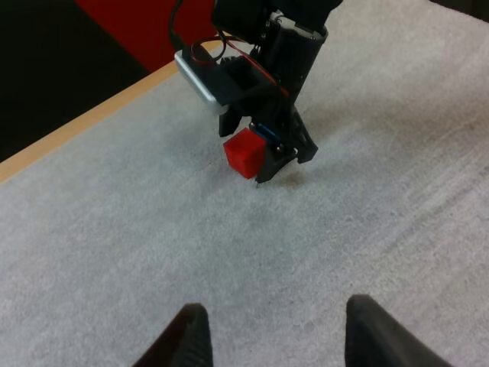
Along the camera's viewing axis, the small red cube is 21.5 inches out.
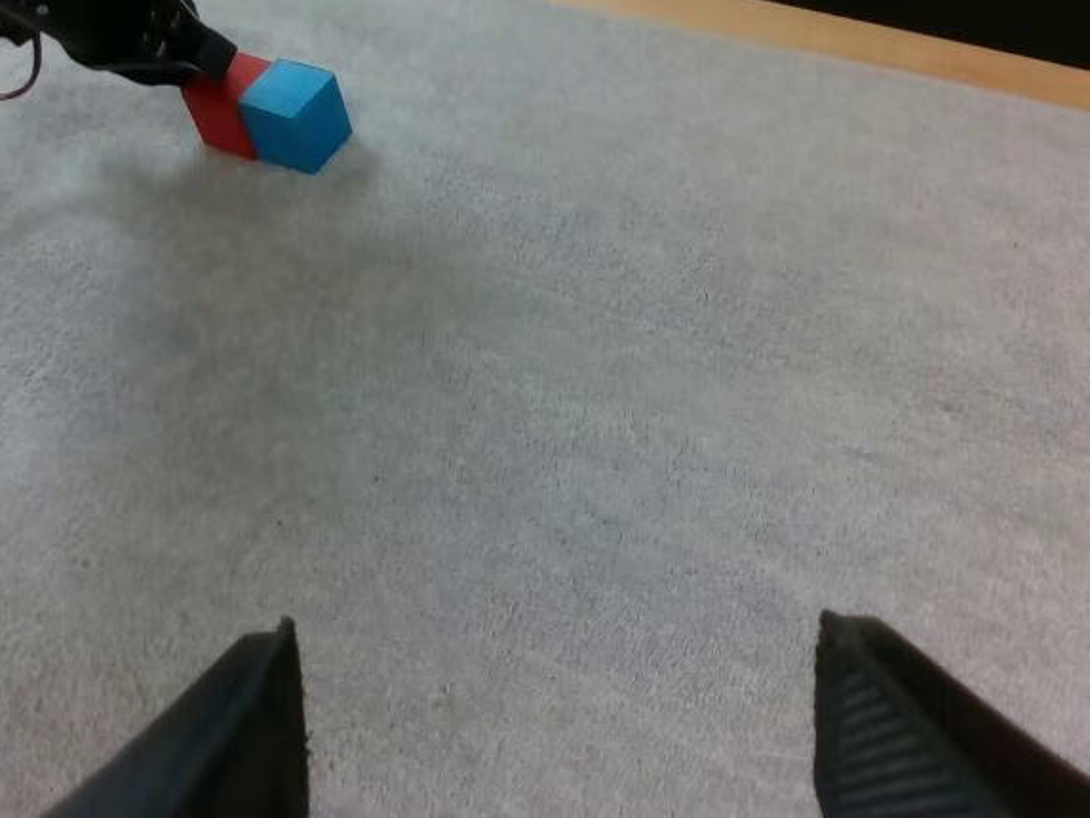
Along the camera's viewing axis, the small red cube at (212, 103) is 24.6 inches out.
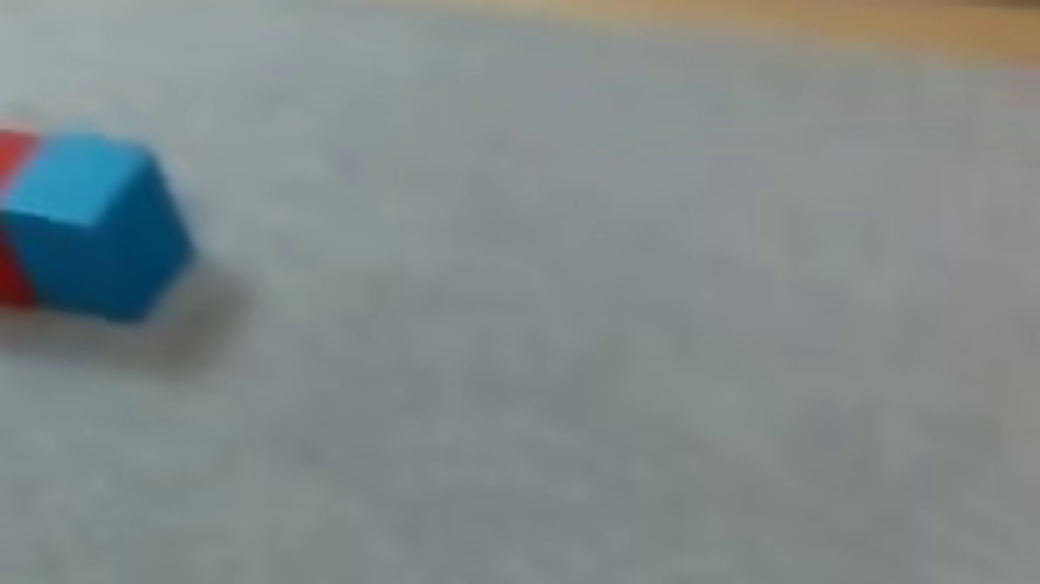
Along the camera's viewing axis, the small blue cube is 25.5 inches out.
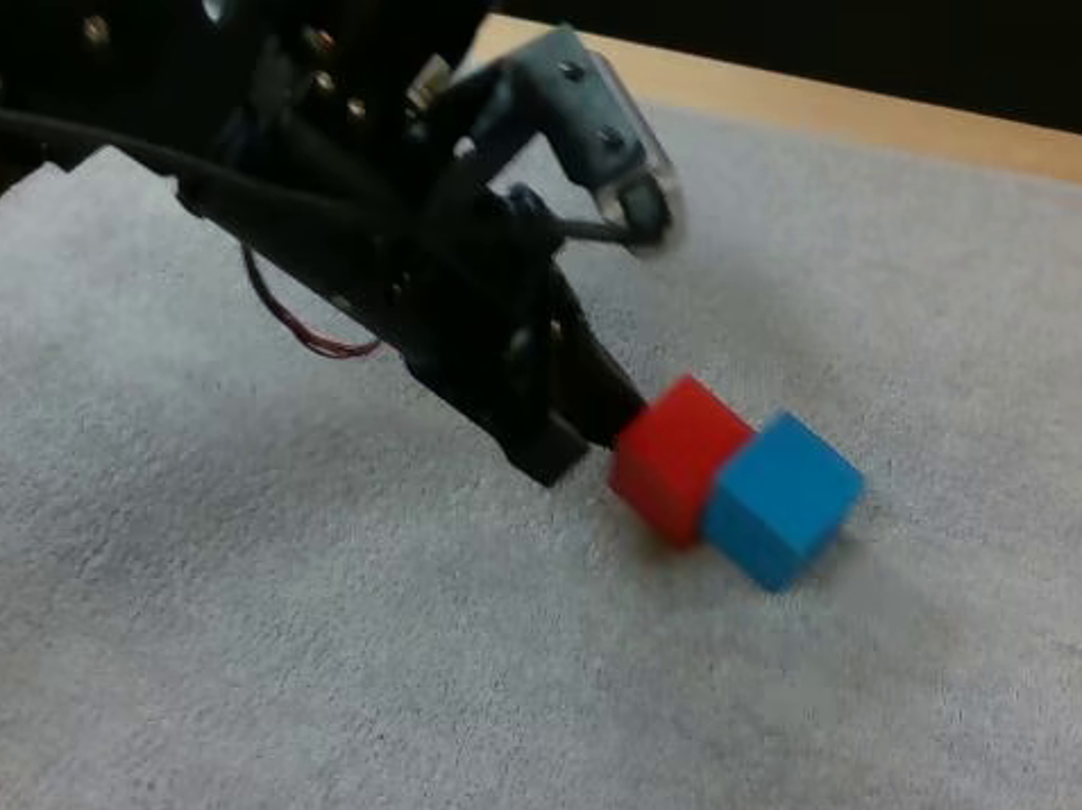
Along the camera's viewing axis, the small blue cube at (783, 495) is 18.3 inches out.
